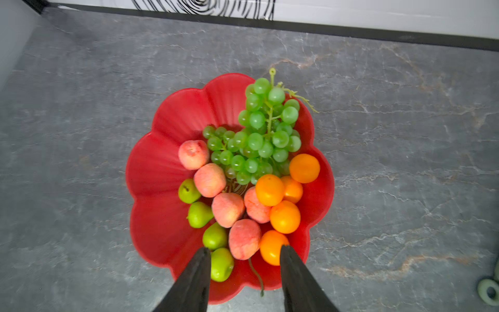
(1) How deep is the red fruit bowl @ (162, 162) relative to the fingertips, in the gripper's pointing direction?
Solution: Roughly 159 mm.
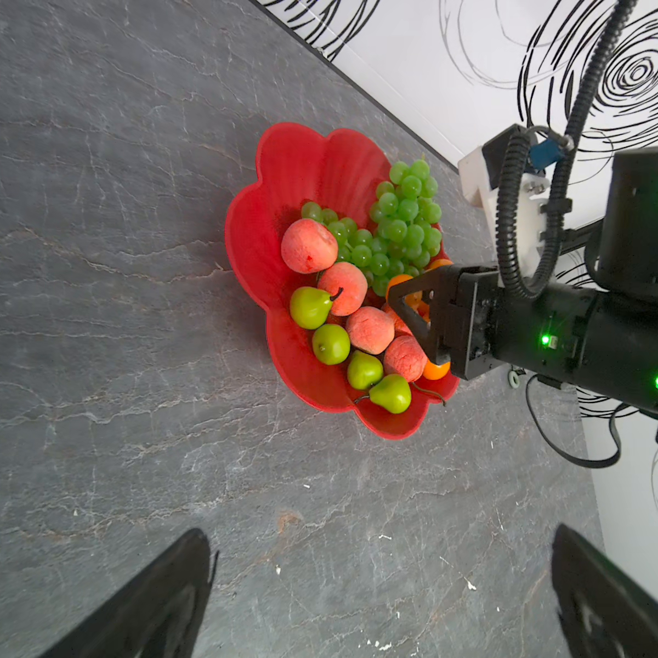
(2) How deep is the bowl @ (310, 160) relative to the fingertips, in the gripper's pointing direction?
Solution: Roughly 275 mm.
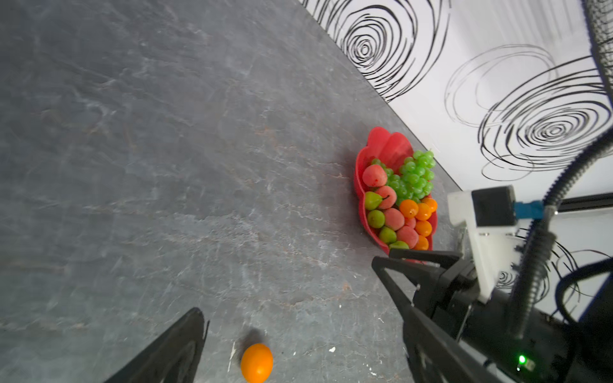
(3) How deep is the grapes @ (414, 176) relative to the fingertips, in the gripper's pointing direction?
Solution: Roughly 324 mm.
